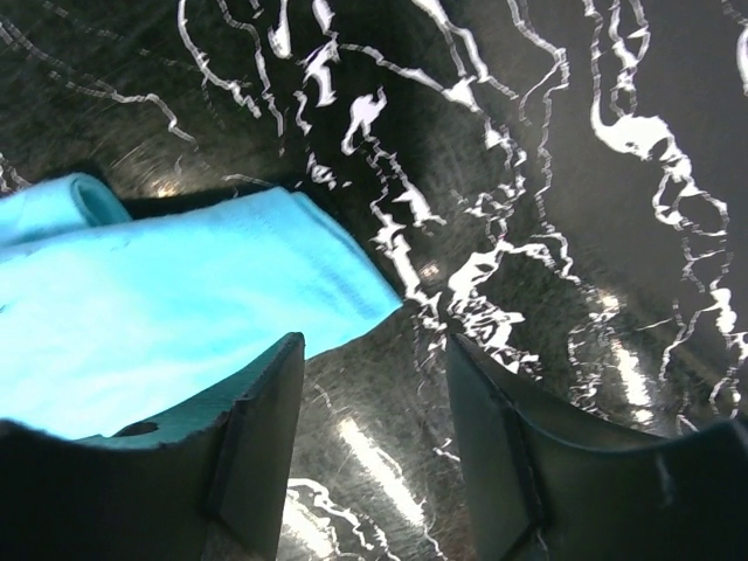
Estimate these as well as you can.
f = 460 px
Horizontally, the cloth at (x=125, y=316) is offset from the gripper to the left.
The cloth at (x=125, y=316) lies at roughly 172mm from the camera.
